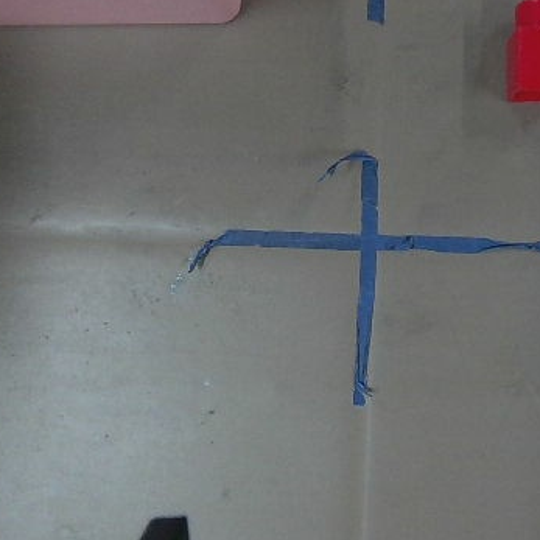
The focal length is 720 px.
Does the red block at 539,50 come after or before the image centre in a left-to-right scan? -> after
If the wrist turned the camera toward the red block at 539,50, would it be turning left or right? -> right
